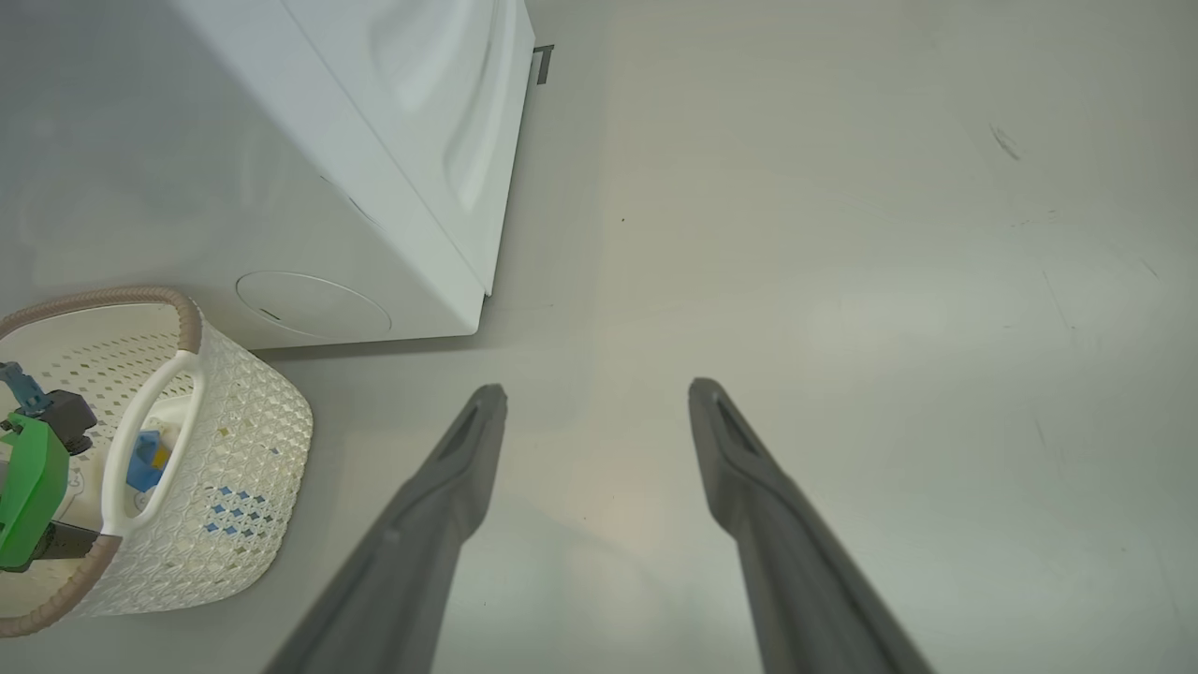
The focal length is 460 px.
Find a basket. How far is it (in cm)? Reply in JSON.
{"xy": [118, 344], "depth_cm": 37.3}
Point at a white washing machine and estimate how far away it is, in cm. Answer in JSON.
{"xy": [259, 143], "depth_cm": 20.7}
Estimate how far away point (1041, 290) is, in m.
0.323
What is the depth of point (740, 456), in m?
0.084
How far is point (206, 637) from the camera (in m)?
0.337
